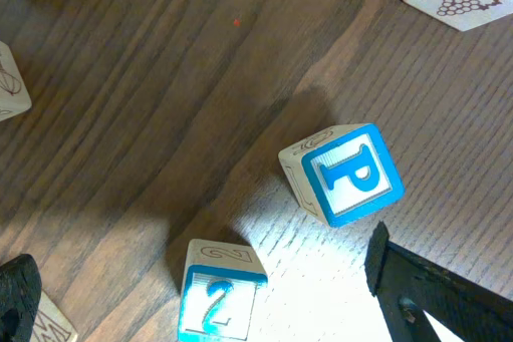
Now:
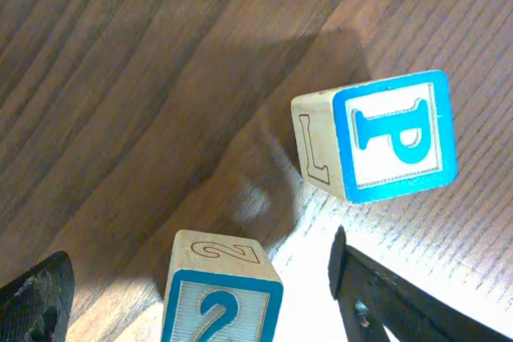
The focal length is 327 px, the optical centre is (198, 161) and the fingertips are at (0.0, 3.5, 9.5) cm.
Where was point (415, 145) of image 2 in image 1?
[368, 177]
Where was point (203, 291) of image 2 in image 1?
[209, 280]
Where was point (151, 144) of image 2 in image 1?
[170, 173]
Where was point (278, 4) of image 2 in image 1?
[264, 69]
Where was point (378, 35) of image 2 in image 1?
[342, 89]
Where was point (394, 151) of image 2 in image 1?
[354, 185]
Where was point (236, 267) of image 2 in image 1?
[233, 264]
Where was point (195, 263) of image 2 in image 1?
[203, 260]
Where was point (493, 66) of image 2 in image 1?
[432, 111]
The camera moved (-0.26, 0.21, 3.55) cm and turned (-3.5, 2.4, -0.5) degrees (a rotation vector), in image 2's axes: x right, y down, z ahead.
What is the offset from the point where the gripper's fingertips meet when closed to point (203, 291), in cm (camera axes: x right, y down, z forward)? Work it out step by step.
Same point in image 1: (209, 280)
Lens distortion: small
Corrected for the turn = (209, 280) rotated by (3.5, -2.4, 0.5) degrees = (194, 258)
Disparity in y = 258 - 291 = -33 px
Pixels from centre = 258 - 161 = 97 px
Depth = (focal length * move down - pixels from centre * move ahead) / disparity = (327 * 0.21 - 97 * 3.55) / (-33) = (68.67 - 344.35) / (-33) = -275.68 / (-33) = 8.4 cm
Right of the camera = (x - centre x) * depth / focal length = (203 - 198) * 8.4 / 327 = 0.1 cm
Down from the camera = (y - centre y) * depth / focal length = (291 - 161) * 8.4 / 327 = 3.3 cm
From the fingertips = (right, down, depth) - fingertips = (0.1, 3.3, 8.4) - (0.0, 3.5, 9.5) = (0.1, -0.2, -1.1) cm
Would closing now pinch that exact spot? yes
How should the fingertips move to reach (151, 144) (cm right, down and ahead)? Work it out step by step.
Same point in image 1: (170, 173)
Lens distortion: small, but the shift is too small to rely on once the turn is undone
Depth ≈ 10.8 cm
Right of the camera = (x - centre x) * depth / focal length = (151 - 198) * 10.8 / 327 = -1.6 cm
Down from the camera = (y - centre y) * depth / focal length = (144 - 161) * 10.8 / 327 = -0.6 cm
From the fingertips = (right, down, depth) - fingertips = (-1.6, -0.6, 10.8) - (0.0, 3.5, 9.5) = (-1.6, -4.1, 1.3) cm
Would closing now pinch that exact spot? no
